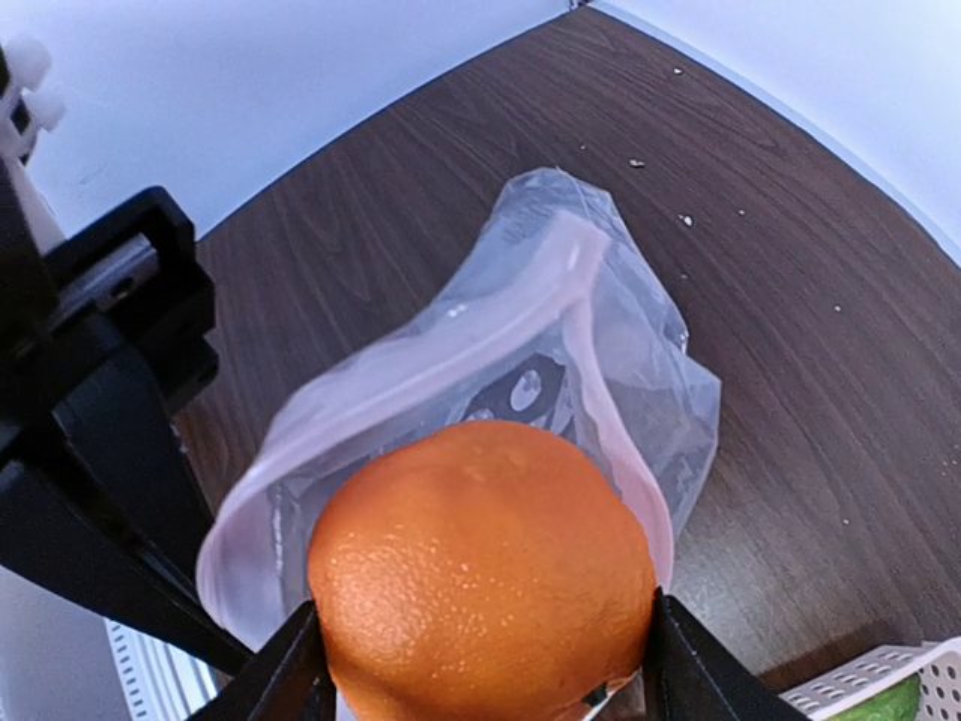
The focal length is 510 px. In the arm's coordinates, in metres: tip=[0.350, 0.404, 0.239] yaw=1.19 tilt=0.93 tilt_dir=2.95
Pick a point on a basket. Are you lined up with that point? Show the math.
Basket: at (835, 691)
Going straight down, the gripper lands at: (496, 630)
Error right in the picture ≈ 0.136 m
Error up in the picture ≈ -0.065 m
Picture right, in the arm's axes = (cos(yaw), sin(yaw)) = (cos(1.19), sin(1.19)) = (0.372, 0.928)
Picture up, in the arm's axes = (-sin(yaw), cos(yaw)) = (-0.928, 0.372)
Move = error right × picture right + error up × picture up = 0.136 × (0.372, 0.928) + (-0.065) × (-0.928, 0.372) = (0.111, 0.102) m
Target = tip + move = (0.350, 0.404) + (0.111, 0.102) = (0.461, 0.506) m
Length of the move = √(0.111² + 0.102²) = 0.151 m
Lined up (within 0.02 m)? 0.151 ≥ 0.02, so no
